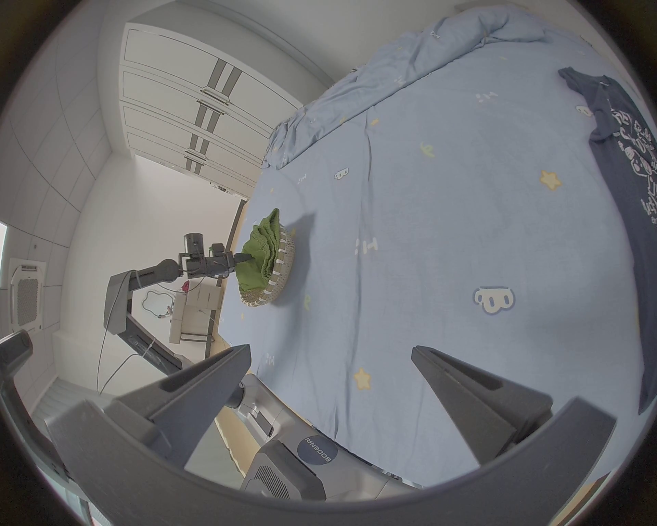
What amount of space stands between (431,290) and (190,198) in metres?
3.835

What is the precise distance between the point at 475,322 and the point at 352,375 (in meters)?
0.212

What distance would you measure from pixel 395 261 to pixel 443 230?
0.305 ft

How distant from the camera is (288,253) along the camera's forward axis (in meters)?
0.444

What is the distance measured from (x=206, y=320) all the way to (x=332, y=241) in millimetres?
3297

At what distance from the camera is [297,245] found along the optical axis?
51.5cm

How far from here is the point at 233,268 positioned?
1.595ft

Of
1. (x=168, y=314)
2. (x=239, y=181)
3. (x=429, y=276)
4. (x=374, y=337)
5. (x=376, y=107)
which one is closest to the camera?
(x=429, y=276)

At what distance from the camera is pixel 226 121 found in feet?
3.448

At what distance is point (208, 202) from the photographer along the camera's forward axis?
9.493 feet

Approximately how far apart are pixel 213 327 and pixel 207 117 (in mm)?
3143

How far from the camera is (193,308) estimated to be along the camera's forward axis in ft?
8.156

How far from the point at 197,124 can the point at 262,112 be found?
2.097 ft

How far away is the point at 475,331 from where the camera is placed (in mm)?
174

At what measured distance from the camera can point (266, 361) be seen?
479mm

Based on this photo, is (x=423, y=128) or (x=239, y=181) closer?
(x=423, y=128)

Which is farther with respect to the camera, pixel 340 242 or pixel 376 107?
pixel 376 107

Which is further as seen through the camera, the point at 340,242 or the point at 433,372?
the point at 340,242

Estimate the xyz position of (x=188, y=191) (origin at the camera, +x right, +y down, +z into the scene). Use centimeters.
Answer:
(-259.9, -133.1, 261.9)

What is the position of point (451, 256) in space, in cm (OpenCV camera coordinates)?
(17.8, -0.9, 22.2)

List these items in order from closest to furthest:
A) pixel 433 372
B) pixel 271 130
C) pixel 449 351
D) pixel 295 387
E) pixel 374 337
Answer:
pixel 433 372 → pixel 449 351 → pixel 374 337 → pixel 295 387 → pixel 271 130

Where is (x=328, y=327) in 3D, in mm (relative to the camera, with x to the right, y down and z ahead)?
(2, 130, 348)

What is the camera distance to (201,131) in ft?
3.664
